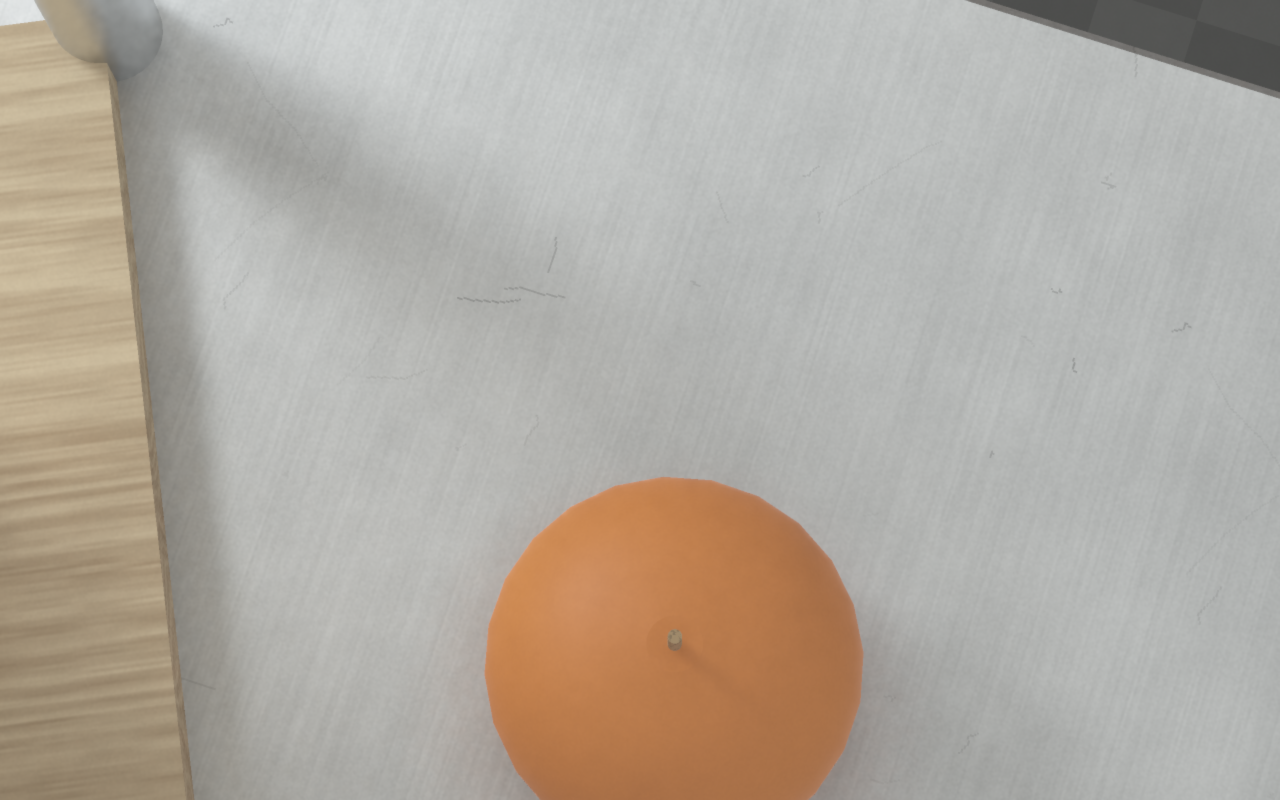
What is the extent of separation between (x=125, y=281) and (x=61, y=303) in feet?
0.04

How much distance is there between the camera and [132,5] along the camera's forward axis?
673mm

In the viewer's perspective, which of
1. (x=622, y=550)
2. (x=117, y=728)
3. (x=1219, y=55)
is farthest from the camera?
(x=1219, y=55)

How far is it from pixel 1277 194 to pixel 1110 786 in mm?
123

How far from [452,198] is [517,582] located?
9.8 centimetres

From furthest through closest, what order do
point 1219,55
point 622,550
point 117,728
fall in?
point 1219,55
point 117,728
point 622,550

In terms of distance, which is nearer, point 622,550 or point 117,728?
point 622,550

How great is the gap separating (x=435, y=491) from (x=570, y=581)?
0.07 meters

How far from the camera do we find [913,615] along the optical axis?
2.237ft

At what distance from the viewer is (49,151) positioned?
27.08 inches

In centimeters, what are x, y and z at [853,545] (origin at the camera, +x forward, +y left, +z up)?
(68.5, -4.2, -2.8)

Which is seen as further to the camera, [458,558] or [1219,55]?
[1219,55]

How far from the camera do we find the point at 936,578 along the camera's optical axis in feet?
2.24

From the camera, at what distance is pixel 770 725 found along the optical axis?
0.62 metres

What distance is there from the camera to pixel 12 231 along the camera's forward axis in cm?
68.5

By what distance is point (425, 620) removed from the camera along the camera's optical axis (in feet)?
2.24

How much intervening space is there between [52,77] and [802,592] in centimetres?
18.6

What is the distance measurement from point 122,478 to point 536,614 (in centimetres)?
9.7

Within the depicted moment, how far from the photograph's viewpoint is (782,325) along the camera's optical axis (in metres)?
0.69

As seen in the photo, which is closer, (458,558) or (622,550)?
(622,550)

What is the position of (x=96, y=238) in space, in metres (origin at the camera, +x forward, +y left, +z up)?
(0.684, 0.106, 0.032)

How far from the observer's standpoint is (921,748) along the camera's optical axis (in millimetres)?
677

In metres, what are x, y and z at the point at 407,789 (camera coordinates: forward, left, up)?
(0.676, 0.045, -0.075)
